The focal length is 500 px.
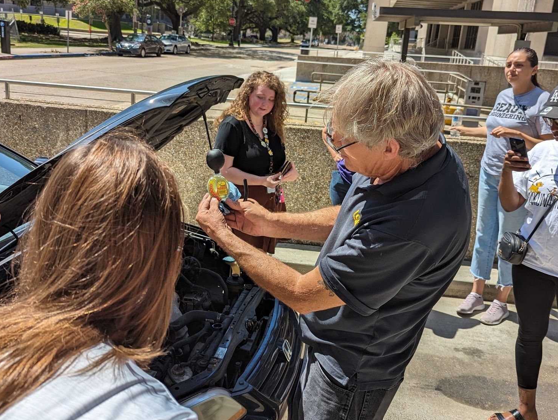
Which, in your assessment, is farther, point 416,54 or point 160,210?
point 416,54

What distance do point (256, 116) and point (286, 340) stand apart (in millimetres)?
1789

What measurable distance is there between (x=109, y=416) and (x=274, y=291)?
1017 millimetres

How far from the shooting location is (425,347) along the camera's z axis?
4.06 metres

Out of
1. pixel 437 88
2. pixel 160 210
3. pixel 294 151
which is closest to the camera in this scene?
pixel 160 210

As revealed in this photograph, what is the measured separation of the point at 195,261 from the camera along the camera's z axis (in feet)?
10.2

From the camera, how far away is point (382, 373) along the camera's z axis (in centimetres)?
187

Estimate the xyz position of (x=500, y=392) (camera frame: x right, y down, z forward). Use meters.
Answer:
(1.53, 1.26, 3.55)

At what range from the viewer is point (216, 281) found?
122 inches

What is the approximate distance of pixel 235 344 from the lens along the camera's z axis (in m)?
2.38

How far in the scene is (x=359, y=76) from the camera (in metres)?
1.65

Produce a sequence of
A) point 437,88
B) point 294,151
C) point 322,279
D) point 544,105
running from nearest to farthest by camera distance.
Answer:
point 322,279 < point 544,105 < point 294,151 < point 437,88

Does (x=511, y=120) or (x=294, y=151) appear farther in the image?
(x=294, y=151)

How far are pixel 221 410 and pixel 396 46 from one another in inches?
1254

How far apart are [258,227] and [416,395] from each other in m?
1.90

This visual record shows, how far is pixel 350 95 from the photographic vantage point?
165cm

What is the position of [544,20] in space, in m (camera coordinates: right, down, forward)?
(3.31, -2.37, 6.21)

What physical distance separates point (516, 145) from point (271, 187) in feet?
5.61

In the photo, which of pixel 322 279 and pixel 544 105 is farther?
pixel 544 105

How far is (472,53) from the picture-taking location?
2616 cm

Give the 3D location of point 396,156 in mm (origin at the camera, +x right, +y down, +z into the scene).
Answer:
(387, -178, 1667)

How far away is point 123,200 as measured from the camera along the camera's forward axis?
1.00 meters

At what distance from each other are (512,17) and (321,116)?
2.81 metres
